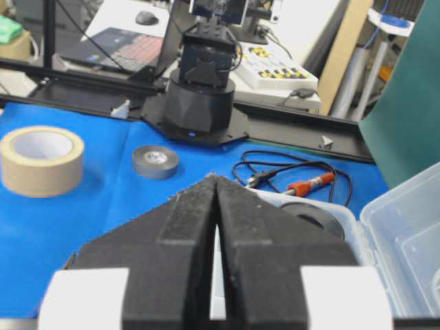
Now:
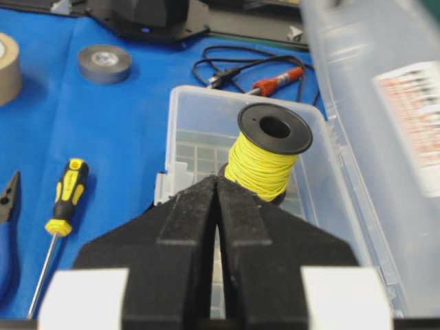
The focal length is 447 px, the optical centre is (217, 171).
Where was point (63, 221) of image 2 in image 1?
hidden
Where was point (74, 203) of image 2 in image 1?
hidden
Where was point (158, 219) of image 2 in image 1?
on the gripper
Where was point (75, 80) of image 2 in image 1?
[128, 175]
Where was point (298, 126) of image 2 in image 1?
[331, 223]
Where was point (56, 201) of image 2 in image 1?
hidden
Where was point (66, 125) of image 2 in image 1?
[118, 213]
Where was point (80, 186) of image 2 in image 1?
hidden
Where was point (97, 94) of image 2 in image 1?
[146, 188]
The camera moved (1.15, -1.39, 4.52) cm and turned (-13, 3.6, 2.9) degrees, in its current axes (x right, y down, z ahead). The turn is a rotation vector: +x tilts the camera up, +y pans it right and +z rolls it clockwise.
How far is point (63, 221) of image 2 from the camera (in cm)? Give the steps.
Same point in image 1: hidden, so can't triangulate
Depth by eye ≈ 39.9 cm
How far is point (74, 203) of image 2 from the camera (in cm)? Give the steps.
Same point in image 1: hidden, so can't triangulate
Depth by eye ≈ 41.6 cm
